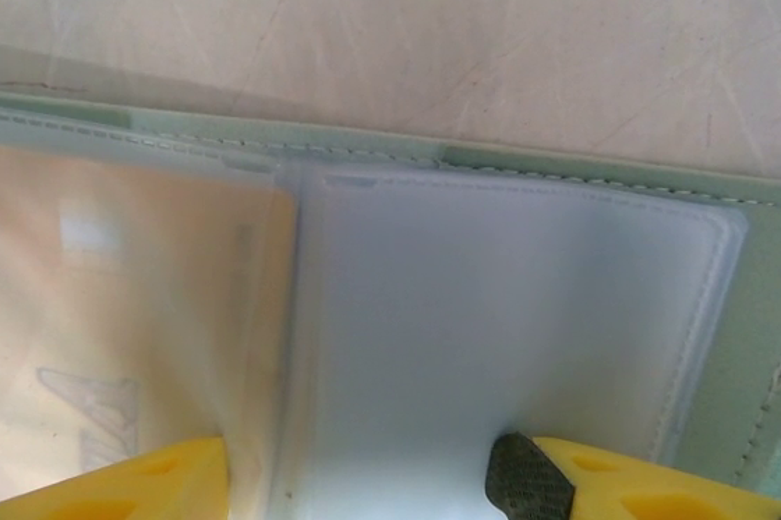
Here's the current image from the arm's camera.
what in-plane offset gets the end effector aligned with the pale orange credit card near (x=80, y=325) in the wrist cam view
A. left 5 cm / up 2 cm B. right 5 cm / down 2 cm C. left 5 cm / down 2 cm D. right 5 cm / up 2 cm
A
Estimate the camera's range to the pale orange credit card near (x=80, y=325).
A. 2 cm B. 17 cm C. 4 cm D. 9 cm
D
